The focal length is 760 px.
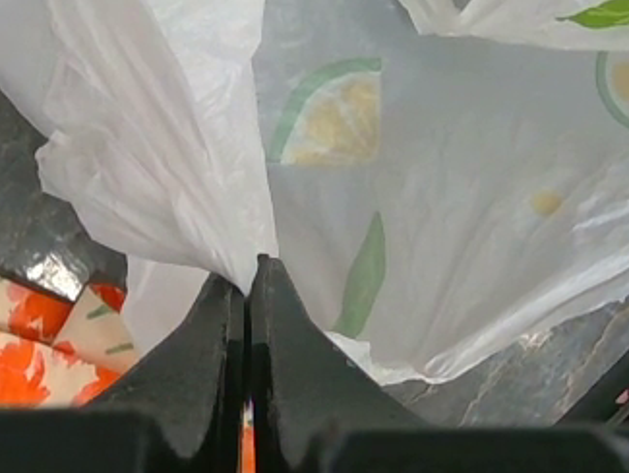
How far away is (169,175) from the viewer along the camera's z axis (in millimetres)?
143

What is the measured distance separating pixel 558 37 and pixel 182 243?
206 mm

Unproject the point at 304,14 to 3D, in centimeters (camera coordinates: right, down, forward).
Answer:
(-0.5, -10.5, 35.3)

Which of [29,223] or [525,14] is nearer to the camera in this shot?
[525,14]

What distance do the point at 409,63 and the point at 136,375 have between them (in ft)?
0.954

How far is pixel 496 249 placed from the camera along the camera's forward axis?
0.283 metres

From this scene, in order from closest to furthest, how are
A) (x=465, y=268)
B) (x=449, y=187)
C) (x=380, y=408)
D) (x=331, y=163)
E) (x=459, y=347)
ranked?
(x=380, y=408) < (x=459, y=347) < (x=465, y=268) < (x=449, y=187) < (x=331, y=163)

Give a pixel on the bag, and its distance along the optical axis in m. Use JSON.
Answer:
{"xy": [248, 276], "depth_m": 0.134}

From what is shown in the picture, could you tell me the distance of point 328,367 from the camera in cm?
9.5

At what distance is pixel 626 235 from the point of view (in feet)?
0.867

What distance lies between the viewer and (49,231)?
34.2 cm

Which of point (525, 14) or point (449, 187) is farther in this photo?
point (449, 187)

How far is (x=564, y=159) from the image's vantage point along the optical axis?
11.54 inches

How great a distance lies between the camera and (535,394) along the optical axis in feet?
1.348

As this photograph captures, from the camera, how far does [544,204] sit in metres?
0.285

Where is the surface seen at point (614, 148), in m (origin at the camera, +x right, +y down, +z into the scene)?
(0.110, -0.033, 0.285)

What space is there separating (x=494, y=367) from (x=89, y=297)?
0.209 meters

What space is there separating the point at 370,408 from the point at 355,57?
0.294 meters
